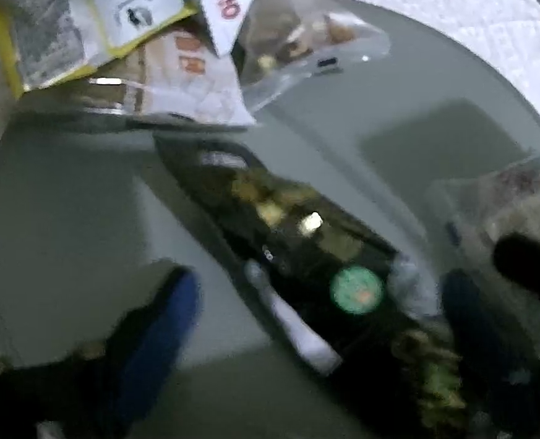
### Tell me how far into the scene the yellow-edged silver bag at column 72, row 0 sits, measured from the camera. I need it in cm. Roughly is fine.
11 centimetres

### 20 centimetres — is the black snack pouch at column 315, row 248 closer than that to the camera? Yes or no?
yes

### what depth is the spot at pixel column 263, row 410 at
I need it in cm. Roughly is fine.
11 centimetres

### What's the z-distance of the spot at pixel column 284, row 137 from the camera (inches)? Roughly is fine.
7 inches

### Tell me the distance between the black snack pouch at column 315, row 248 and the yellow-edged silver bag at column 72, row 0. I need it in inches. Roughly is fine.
5 inches

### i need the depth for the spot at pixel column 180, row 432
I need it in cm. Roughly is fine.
10 centimetres

